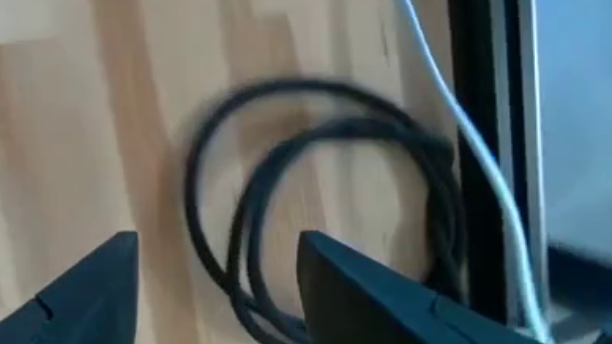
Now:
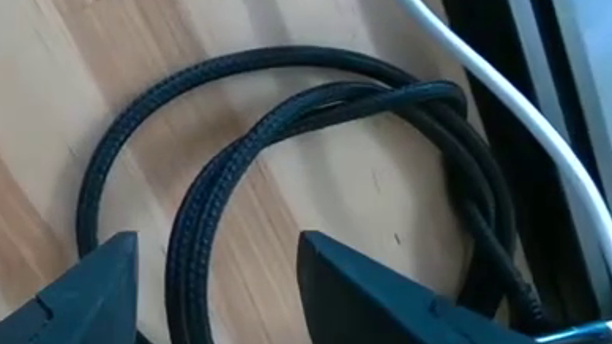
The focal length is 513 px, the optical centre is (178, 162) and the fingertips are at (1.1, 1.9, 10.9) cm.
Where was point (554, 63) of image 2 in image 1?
[515, 139]
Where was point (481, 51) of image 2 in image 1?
[469, 116]
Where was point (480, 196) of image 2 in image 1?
[447, 223]
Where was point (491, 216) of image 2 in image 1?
[451, 240]
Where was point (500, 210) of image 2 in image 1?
[458, 238]
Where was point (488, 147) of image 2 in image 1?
[460, 192]
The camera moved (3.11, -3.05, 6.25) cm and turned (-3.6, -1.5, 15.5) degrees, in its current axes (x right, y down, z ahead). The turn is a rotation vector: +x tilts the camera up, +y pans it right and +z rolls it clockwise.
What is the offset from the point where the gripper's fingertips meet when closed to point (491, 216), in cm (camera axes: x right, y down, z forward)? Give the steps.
Match in image 1: (451, 240)
Lens distortion: small
Without the rotation = (451, 240) rotated by (3.6, 1.5, -15.5) degrees = (474, 130)
Disparity in y = 130 − 216 = -86 px
Pixels from centre = 130 − 162 = -32 px
Depth = (focal length × move down − pixels from centre × move ahead) / disparity = (513 × (-3.05) − (-32) × 6.25) / (-86) = (-1564.65 − (-200)) / (-86) = -1364.65 / (-86) = 15.9 cm
Right of the camera = (x − centre x) × depth / focal length = (491 − 178) × 15.9 / 513 = 9.7 cm
Down from the camera = (y − centre y) × depth / focal length = (216 − 162) × 15.9 / 513 = 1.7 cm
Offset = (right, down, depth) − fingertips = (9.7, 1.7, 15.9) − (1.1, 1.9, 10.9) = (8.6, -0.2, 5.0) cm
If I closed now, would that point be between the fingertips? no
